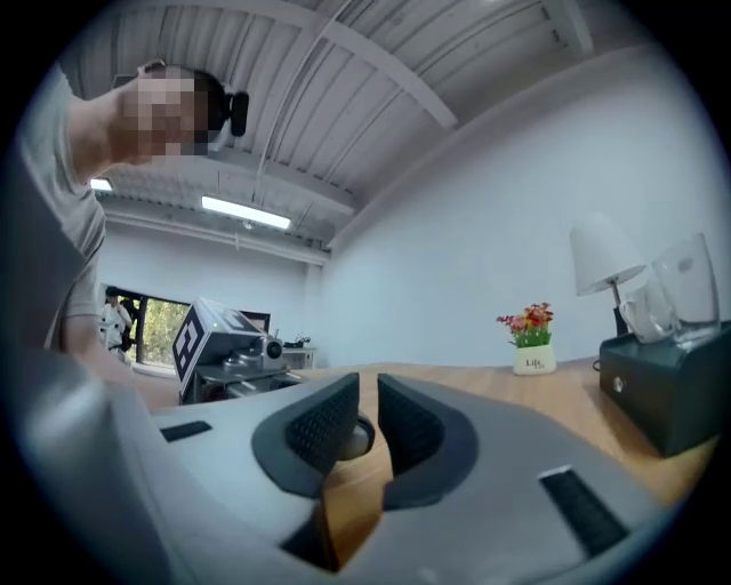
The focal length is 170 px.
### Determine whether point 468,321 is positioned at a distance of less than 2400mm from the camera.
yes

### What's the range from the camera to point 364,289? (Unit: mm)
2138mm

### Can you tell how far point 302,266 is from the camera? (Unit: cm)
364.0cm

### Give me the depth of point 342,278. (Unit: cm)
266.6cm

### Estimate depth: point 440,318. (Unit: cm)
126.3cm

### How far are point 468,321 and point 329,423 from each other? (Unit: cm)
124.5cm

